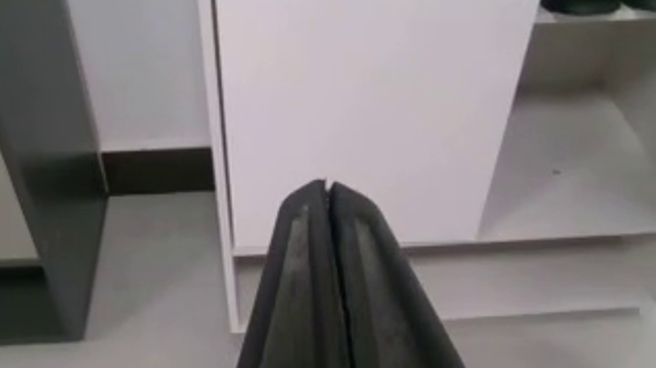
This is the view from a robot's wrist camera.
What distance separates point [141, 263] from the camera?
I'd say 89.6 centimeters.
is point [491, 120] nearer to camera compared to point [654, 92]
yes
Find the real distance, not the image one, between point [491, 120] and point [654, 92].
My estimate is 33.2 centimeters.
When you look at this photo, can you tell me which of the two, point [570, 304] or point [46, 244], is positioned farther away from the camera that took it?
That would be point [570, 304].
